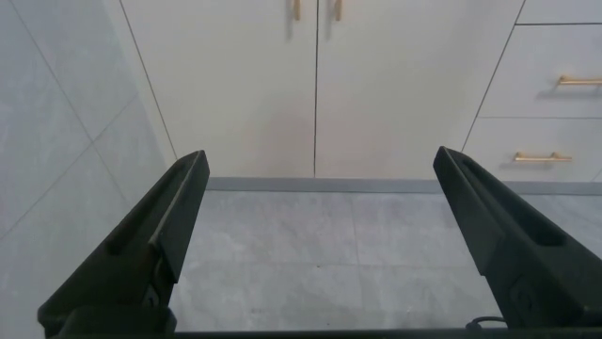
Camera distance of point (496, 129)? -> Its depth is about 78.0 cm.
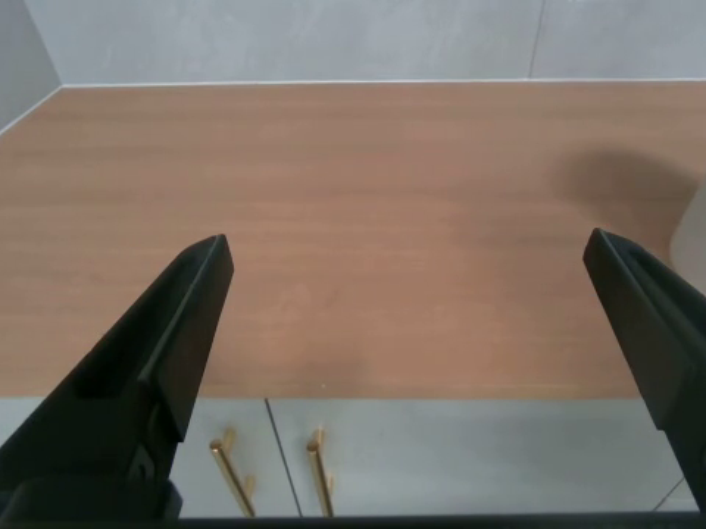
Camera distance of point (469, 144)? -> Its depth is about 59.8 cm.
